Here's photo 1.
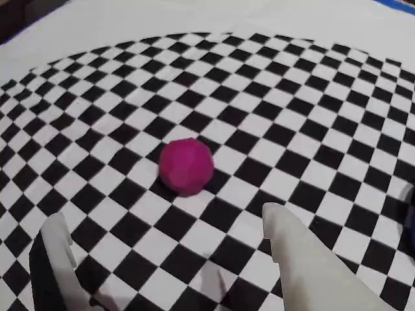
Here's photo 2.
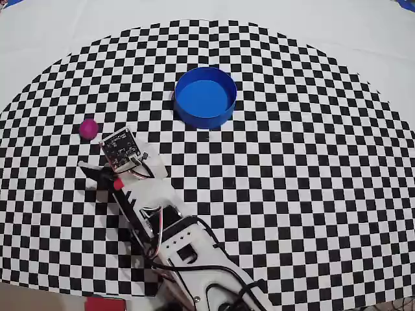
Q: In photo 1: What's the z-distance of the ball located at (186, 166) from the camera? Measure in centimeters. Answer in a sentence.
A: The depth at the ball located at (186, 166) is 20.3 centimeters.
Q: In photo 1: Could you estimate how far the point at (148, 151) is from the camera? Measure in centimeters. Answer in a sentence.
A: From the lens, the point at (148, 151) is about 24.9 centimeters away.
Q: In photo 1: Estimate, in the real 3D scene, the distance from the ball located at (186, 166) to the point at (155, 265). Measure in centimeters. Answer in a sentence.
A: A straight line from the ball located at (186, 166) to the point at (155, 265) would be 6.1 centimeters long.
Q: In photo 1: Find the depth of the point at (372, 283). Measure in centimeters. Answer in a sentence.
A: The point at (372, 283) lies at roughly 18.0 centimeters from the camera.
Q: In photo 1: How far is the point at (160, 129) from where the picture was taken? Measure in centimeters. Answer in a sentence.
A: Relative to the camera, the point at (160, 129) sits at a depth of 26.5 centimeters.
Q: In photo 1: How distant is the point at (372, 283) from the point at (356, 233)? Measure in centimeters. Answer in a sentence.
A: The direct distance between the point at (356, 233) and the point at (372, 283) works out to 3.7 centimeters.
